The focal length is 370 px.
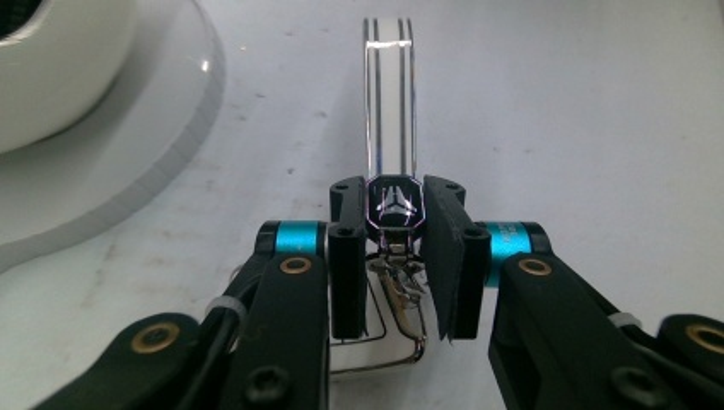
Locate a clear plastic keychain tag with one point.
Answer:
(390, 110)

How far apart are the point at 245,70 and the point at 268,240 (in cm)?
13.3

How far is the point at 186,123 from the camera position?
160 mm

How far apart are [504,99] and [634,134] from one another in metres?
0.060

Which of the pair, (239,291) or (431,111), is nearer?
(239,291)

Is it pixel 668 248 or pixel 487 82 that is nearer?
pixel 668 248

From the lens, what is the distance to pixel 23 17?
110 mm

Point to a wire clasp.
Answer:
(402, 299)

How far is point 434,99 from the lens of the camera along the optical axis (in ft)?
0.583

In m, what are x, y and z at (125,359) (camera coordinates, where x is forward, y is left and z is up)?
(0.054, 0.035, -0.023)

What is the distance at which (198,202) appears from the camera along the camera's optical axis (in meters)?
0.159

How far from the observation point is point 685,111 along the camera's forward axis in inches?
6.81

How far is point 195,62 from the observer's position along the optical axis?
0.566ft

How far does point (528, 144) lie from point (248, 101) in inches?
5.22

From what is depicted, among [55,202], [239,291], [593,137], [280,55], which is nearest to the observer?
[239,291]

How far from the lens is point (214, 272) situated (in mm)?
147

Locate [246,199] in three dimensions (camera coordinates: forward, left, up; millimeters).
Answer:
(159, 49, 3)

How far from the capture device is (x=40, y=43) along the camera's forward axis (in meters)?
0.113

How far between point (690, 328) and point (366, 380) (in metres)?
0.097
